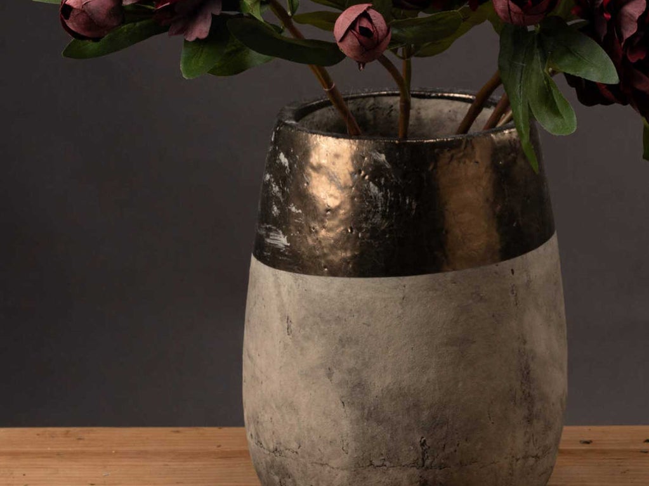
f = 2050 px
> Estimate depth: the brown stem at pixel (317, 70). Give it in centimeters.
134.1 cm
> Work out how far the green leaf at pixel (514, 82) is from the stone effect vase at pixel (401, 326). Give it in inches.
7.0 in
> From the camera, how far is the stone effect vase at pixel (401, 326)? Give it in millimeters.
1304 mm
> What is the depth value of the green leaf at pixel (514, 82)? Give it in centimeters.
125.4 cm
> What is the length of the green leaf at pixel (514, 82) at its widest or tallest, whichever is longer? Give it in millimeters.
90 mm
